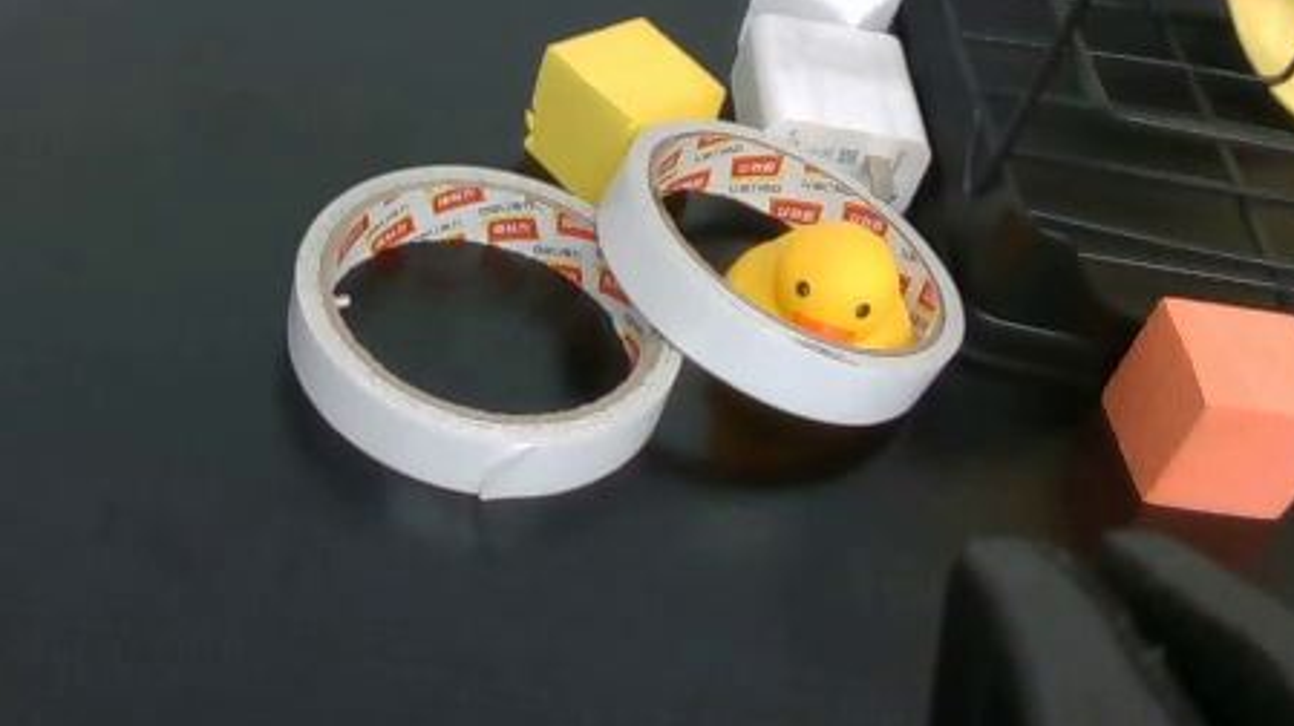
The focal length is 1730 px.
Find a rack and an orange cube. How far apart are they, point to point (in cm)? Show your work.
Rack: pixel (1122, 165), depth ≈ 53.2 cm
Orange cube: pixel (1220, 396), depth ≈ 42.2 cm
Difference across the image ≈ 6.3 cm
Depth difference = 53.2 − 42.2 = 11.0 cm
Straight-line distance = √(difference across the image² + depth difference²) = √(6.3² + 11.0²) = 12.7 cm
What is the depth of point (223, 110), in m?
0.506
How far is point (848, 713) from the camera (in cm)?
37.1
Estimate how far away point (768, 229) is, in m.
0.503
